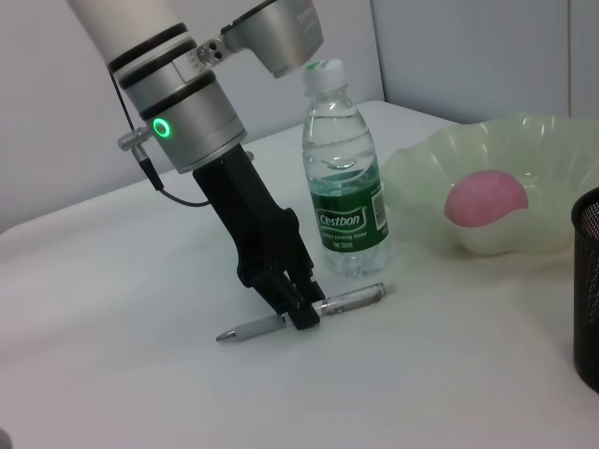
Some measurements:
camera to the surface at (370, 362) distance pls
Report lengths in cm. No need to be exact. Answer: Around 40 cm.
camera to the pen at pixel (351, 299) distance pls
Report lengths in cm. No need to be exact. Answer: Around 46 cm.
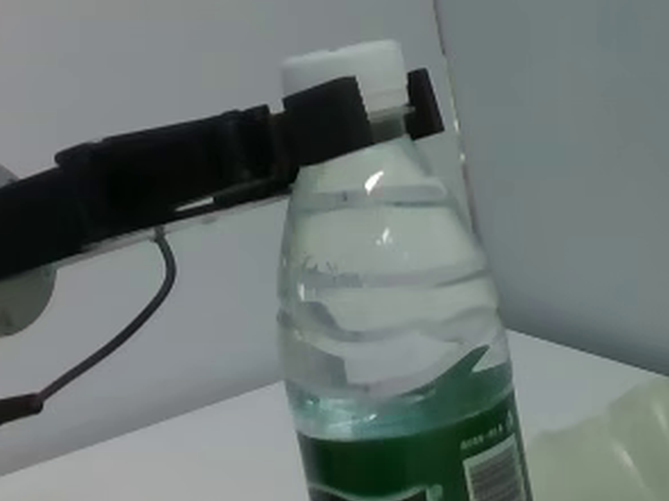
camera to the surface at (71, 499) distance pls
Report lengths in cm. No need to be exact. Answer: Around 80 cm.
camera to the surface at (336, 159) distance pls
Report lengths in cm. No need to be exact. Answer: Around 36 cm.
